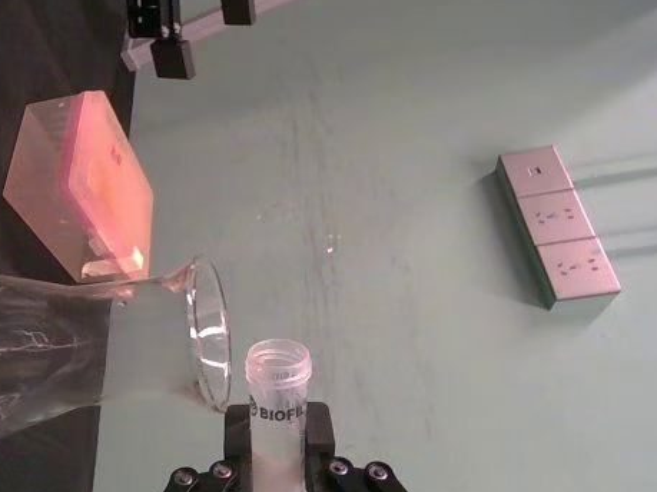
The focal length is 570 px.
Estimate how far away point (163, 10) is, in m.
0.25
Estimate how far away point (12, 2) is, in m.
0.38
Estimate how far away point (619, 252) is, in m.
0.80
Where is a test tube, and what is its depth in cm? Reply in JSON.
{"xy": [276, 362], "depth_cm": 14.5}
